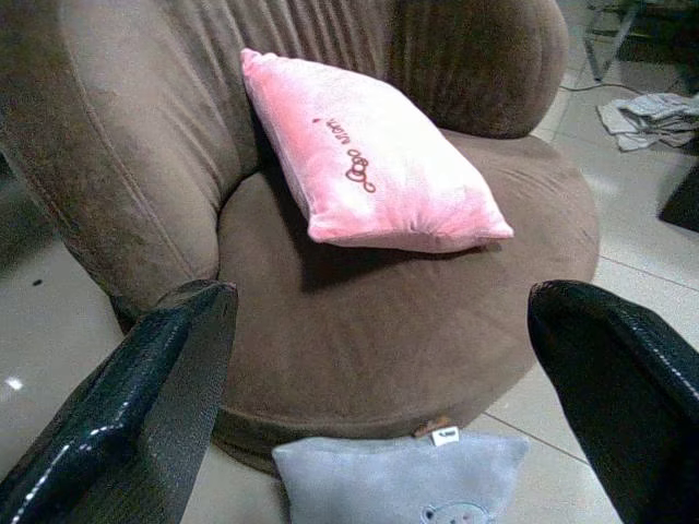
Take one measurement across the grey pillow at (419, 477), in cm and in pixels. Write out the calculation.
Real size ≈ 24.7 cm
Endpoints: (282, 477), (514, 477)
Size in the image = 514 − 282 = 232 px
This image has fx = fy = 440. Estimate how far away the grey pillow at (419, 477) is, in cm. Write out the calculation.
Distance = focal length × real size / size in the image = 440 × 24.7 / 232 = 46.8 cm
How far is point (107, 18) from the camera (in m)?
0.48
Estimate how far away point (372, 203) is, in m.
0.46
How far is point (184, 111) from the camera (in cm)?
56.0
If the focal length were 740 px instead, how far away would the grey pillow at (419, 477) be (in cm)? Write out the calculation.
Distance = focal length × real size / size in the image = 740 × 24.7 / 232 = 78.8 cm
